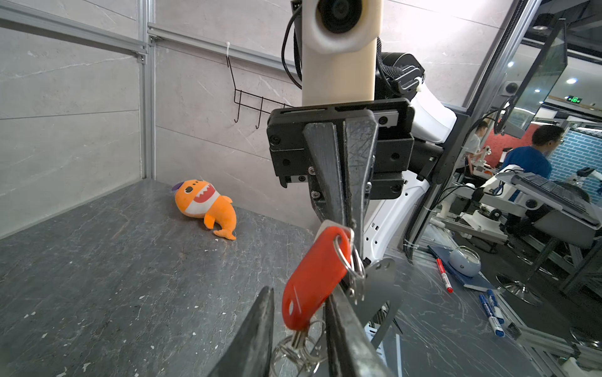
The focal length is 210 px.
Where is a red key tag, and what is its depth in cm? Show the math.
Position in the image: (316, 276)
Endpoints: (298, 266), (333, 290)
Size in the image = √((333 - 298)² + (290 - 266)²) = 42 px
Real size ≈ 1.8 cm
Distance = focal length × real size / size in the image = 210 × 1.8 / 42 = 9.0 cm
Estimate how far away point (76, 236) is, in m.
0.493
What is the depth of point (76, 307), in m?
0.369
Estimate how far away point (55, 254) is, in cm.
44.3
